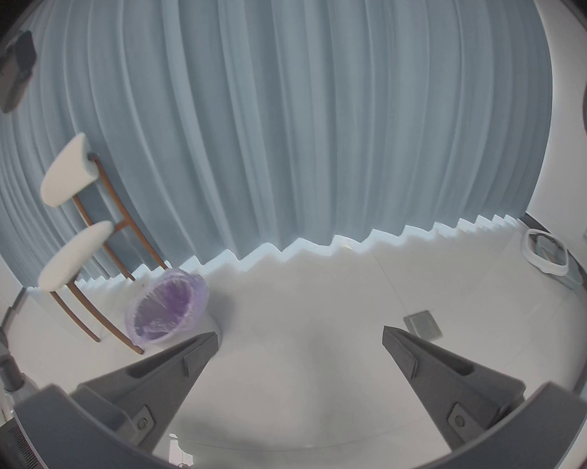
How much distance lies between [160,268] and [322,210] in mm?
890

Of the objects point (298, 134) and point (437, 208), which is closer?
point (298, 134)

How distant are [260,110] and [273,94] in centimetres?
6.7

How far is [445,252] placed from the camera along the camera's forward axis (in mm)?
757

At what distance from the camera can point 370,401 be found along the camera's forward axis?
1.128 feet

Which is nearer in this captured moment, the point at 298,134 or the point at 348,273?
the point at 298,134

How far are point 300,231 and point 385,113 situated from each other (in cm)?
62.5

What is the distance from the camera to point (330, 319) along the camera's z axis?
1.885 ft

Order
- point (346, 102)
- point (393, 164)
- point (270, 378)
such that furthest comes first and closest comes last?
point (393, 164), point (346, 102), point (270, 378)

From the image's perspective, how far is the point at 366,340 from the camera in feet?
1.629

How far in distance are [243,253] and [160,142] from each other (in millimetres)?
594

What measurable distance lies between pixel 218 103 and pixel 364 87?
50.3 cm

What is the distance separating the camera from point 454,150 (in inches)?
25.49

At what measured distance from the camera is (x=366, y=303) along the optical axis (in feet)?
1.986

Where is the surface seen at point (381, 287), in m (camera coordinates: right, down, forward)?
(0.355, 0.209, 0.654)

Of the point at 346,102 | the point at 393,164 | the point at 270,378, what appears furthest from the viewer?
the point at 393,164

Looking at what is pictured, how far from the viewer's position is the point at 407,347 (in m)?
0.064

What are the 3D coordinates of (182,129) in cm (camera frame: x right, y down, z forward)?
(-41.8, -39.8, 56.5)

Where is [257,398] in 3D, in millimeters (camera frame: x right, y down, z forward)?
(-108, 461, 384)

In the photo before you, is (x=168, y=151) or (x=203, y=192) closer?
(x=168, y=151)

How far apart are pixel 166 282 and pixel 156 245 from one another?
389 mm

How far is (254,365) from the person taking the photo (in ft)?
1.534

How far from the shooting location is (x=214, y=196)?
0.685 meters
